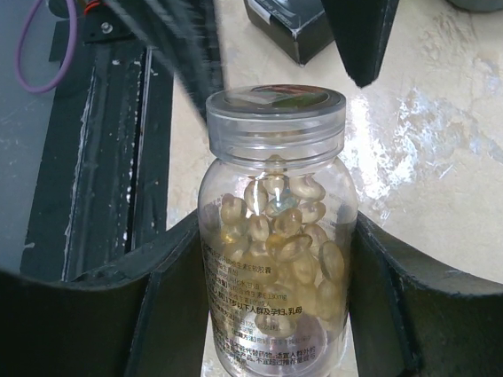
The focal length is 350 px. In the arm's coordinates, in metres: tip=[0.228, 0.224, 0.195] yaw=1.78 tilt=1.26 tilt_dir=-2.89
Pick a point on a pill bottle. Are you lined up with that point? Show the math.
Pill bottle: pixel (279, 194)
Where the gripper would land if lowered vertically: (279, 211)
Gap right in the image ≈ 0.008 m
Gap up in the image ≈ -0.011 m, ignoring height (the point only appears above the landing spot because of the viewpoint)
Image right, in the arm's axes = (cos(yaw), sin(yaw)) = (cos(1.78), sin(1.78)) = (-0.208, 0.978)
Image up, in the arm's axes = (-sin(yaw), cos(yaw)) = (-0.978, -0.208)
Move = gap right × image right + gap up × image up = 0.008 × (-0.208, 0.978) + (-0.011) × (-0.978, -0.208) = (0.009, 0.010) m
New position = tip + move = (0.228, 0.224) + (0.009, 0.010) = (0.237, 0.234) m
Distance to move = √(0.009² + 0.010²) = 0.013 m
Lined up (within 0.02 m)? 0.013 < 0.02, so yes
